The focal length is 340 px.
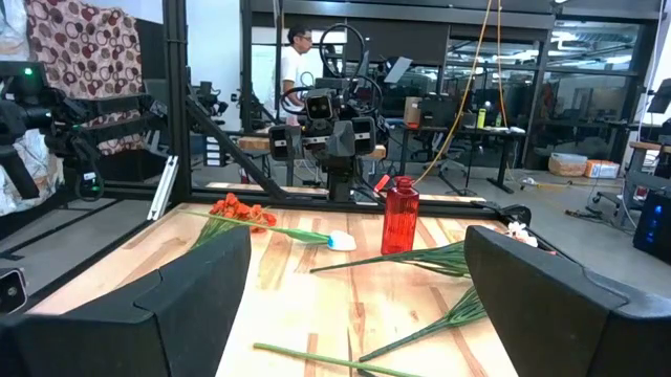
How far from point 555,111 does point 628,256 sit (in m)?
2.706

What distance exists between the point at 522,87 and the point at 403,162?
190.9 cm

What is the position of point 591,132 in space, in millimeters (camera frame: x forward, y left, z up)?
(4849, -3689, 769)

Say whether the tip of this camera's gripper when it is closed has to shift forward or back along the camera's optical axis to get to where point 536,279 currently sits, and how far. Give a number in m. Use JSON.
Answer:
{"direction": "back", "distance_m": 0.034}

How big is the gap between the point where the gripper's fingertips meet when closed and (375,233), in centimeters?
56.4

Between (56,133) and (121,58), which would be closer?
(56,133)

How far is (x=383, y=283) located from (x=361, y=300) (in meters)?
0.057

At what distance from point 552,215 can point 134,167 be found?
463.0cm

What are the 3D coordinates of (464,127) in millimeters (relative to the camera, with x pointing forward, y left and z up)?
(4405, -1684, 761)

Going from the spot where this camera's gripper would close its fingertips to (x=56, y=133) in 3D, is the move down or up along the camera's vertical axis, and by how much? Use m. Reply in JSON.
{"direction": "up", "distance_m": 0.134}

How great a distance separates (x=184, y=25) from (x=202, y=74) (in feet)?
10.158

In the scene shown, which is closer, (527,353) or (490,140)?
(527,353)

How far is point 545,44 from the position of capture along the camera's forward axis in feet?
14.592

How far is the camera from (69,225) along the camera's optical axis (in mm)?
2833

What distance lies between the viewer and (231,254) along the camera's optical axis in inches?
3.51

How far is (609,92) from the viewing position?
4608 millimetres

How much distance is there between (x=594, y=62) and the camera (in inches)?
177.92

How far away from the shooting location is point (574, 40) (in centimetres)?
444.6

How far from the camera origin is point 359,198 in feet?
2.612

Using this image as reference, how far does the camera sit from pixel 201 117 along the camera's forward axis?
737 mm

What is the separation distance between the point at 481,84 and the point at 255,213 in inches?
182.01

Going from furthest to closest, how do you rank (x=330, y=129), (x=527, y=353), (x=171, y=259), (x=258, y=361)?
(x=330, y=129) → (x=171, y=259) → (x=258, y=361) → (x=527, y=353)

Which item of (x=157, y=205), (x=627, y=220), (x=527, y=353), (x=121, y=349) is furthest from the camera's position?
(x=627, y=220)

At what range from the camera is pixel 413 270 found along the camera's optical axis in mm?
527

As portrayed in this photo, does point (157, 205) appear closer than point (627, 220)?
Yes

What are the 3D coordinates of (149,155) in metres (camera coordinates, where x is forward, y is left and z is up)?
(4.058, 2.207, 0.366)

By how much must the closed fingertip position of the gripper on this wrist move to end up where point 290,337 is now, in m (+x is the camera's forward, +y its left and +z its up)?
(0.256, 0.057, -0.144)
